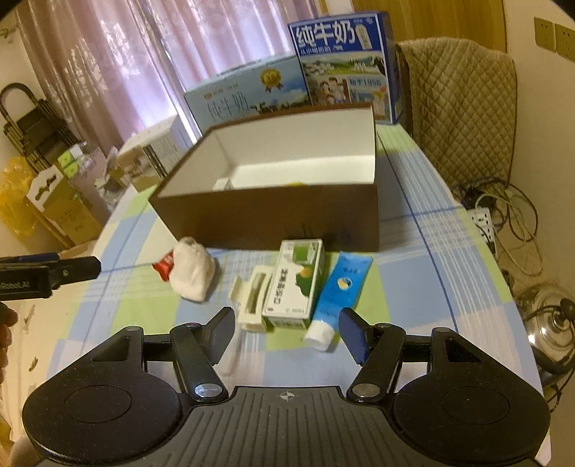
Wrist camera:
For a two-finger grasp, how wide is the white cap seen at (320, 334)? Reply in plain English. 2.8 centimeters wide.
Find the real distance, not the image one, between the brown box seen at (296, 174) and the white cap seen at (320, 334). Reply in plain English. Around 33.7 centimeters, point to point.
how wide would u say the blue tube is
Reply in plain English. Approximately 4.1 centimeters.
